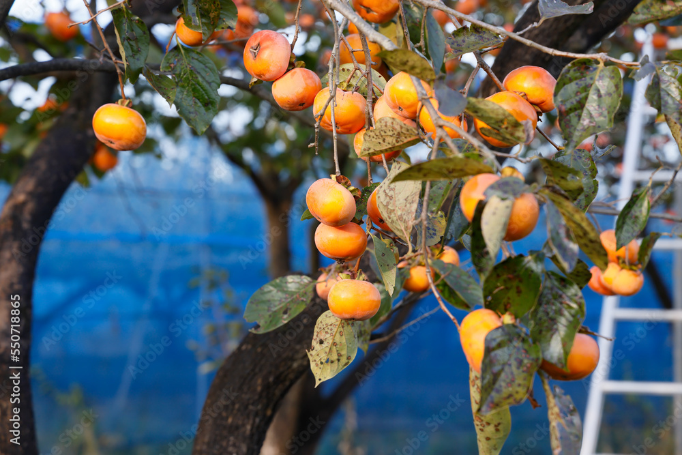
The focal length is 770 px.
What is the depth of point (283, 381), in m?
1.513
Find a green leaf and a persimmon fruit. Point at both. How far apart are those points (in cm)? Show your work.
Green leaf: pixel (442, 169), depth ~ 72.6 cm
Persimmon fruit: pixel (477, 335), depth ~ 79.7 cm
Gap in the image plane ~ 17.2 cm
Depth gap = 79.7 - 72.6 = 7.1 cm
Straight-line distance = sqrt(gap in the image plane**2 + depth gap**2) = sqrt(17.2**2 + 7.1**2) = 18.6 cm
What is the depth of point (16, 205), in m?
1.632
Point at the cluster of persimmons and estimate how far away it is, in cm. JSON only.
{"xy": [618, 269], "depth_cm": 131.6}
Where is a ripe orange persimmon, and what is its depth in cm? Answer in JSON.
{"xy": [518, 209], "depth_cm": 72.9}
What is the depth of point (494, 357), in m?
0.742
